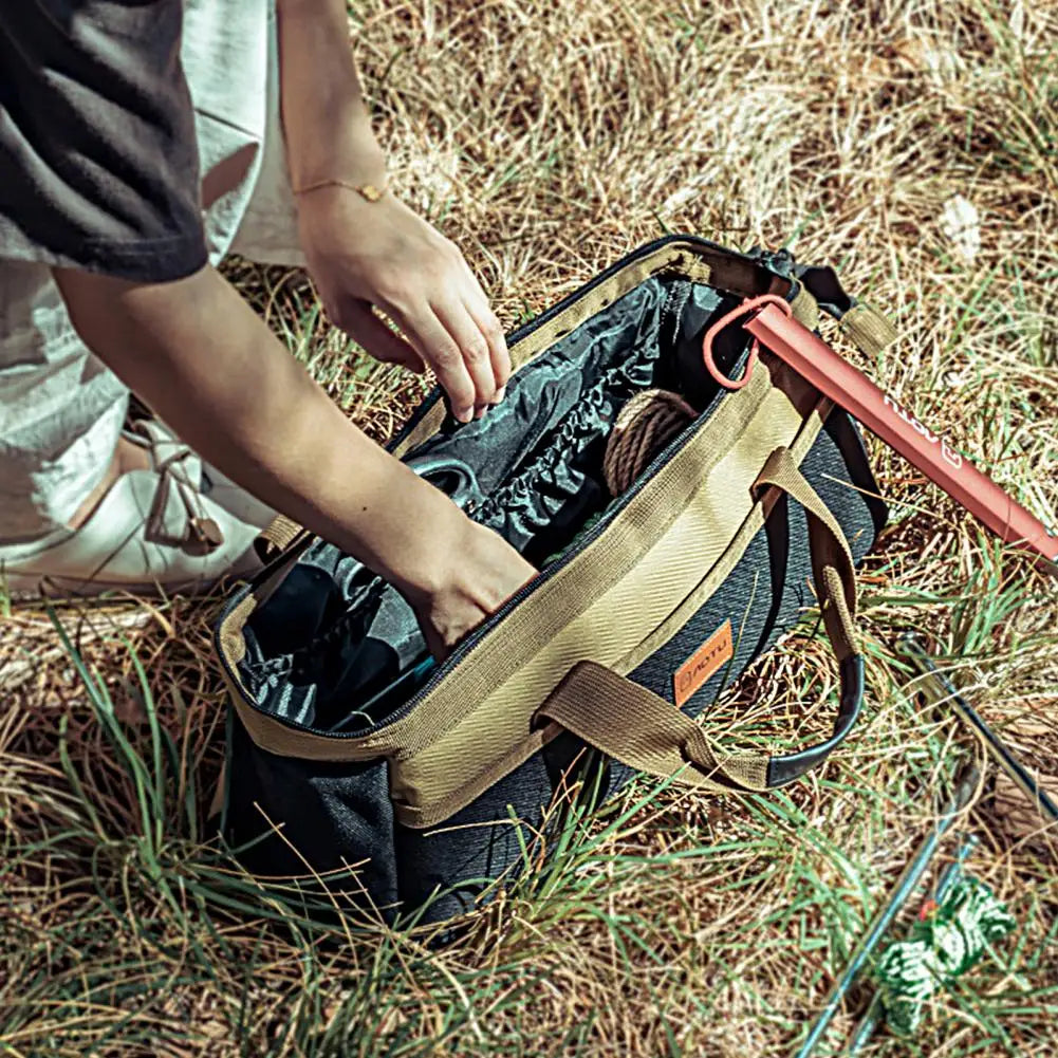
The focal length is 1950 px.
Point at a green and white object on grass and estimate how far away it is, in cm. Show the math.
Location: (939, 951)
Edge pixels: (886, 1023), (991, 892)
Size in pixels = √((991 − 886)² + (1023 − 892)²) = 168 px
Real size ≈ 10.2 cm
Depth = focal length × real size ÷ size in pixels = 1950 × 10.2 ÷ 168 = 118.4 cm
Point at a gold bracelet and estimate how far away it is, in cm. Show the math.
Location: (358, 188)
Edge pixels: (295, 187), (385, 190)
Size in pixels = √((385 − 295)² + (190 − 187)²) = 90 px
Real size ≈ 6.0 cm
Depth = focal length × real size ÷ size in pixels = 1950 × 6.0 ÷ 90 = 130.0 cm
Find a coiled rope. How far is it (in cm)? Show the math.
Location: (643, 434)
Edge pixels: (607, 486), (674, 393)
Size in pixels = √((674 − 607)² + (486 − 393)²) = 115 px
Real size ≈ 7.5 cm
Depth = focal length × real size ÷ size in pixels = 1950 × 7.5 ÷ 115 = 127.2 cm
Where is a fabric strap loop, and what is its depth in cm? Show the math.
Location: (675, 731)
Edge pixels: (618, 760), (853, 570)
Size in pixels = √((853 − 618)² + (760 − 570)²) = 302 px
Real size ≈ 17.6 cm
Depth = focal length × real size ÷ size in pixels = 1950 × 17.6 ÷ 302 = 113.6 cm
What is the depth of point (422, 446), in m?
1.26
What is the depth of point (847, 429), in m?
1.26
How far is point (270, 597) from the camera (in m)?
1.18
